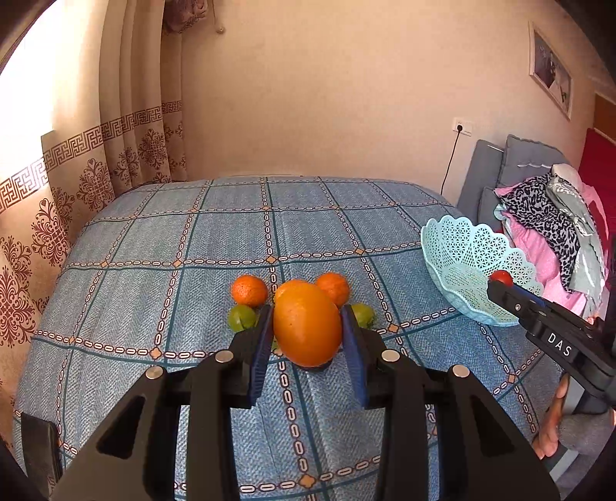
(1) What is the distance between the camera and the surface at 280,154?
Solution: around 110.8 centimeters
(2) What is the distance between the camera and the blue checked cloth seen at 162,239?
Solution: around 31.6 centimeters
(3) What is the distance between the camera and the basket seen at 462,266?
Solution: around 32.6 centimeters
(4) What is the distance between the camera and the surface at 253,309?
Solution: around 23.9 centimeters
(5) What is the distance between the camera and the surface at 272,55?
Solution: around 78.4 centimeters
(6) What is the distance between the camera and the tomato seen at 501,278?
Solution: around 15.7 centimeters
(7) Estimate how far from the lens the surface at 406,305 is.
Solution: around 27.4 centimeters
